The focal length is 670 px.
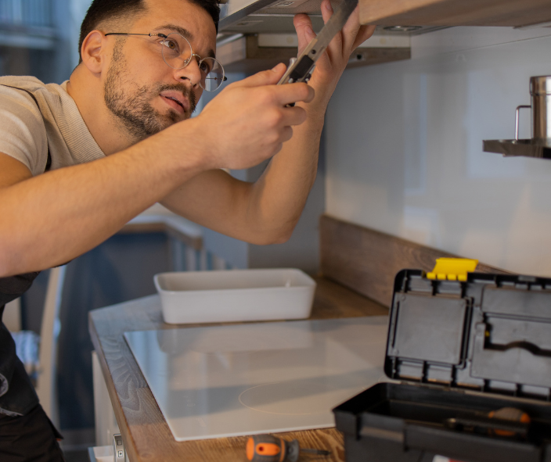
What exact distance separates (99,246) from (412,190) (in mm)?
1878

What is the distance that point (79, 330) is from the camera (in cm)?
314

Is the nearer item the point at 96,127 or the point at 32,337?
the point at 96,127

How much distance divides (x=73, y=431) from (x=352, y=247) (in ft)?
6.19

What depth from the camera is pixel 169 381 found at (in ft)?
3.73

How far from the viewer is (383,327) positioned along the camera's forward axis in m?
1.50

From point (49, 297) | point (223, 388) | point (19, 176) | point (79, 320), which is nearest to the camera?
point (19, 176)

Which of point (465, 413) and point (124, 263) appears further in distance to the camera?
point (124, 263)

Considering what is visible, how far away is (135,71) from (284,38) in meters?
0.44

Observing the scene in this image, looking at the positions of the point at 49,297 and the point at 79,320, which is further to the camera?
the point at 79,320

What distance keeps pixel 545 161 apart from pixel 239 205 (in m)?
0.60

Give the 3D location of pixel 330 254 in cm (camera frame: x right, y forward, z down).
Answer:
(17, 206, 7)

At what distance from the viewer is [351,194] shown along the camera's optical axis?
6.55 feet

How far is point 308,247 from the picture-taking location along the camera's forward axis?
2.15 metres

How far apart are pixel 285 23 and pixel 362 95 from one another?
671 millimetres

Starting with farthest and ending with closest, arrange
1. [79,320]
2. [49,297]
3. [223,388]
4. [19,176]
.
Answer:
[79,320], [49,297], [223,388], [19,176]

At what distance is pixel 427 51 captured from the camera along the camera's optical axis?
156cm

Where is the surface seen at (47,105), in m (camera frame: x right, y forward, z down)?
(-0.40, 1.15, -0.22)

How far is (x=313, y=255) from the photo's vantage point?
2.15 metres

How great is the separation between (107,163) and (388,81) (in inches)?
44.8

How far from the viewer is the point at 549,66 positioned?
3.78 feet

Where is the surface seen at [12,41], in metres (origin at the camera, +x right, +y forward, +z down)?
(-1.17, 2.97, -0.85)

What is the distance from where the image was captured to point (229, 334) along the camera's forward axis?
56.6 inches
